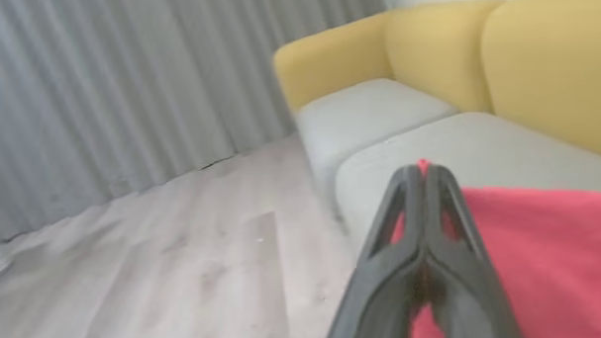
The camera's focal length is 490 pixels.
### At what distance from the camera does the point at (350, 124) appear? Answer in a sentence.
The depth of the point at (350, 124) is 1.97 metres.

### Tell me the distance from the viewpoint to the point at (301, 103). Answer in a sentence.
Measured from the camera, the point at (301, 103) is 2.85 metres away.

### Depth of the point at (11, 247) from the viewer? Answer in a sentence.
The distance from the camera to the point at (11, 247) comes out to 3.57 metres.

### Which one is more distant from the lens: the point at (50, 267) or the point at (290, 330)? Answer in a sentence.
Out of the point at (50, 267) and the point at (290, 330), the one further from the camera is the point at (50, 267).

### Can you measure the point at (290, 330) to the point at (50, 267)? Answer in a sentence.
The segment joining the point at (290, 330) and the point at (50, 267) has a length of 1.91 metres.

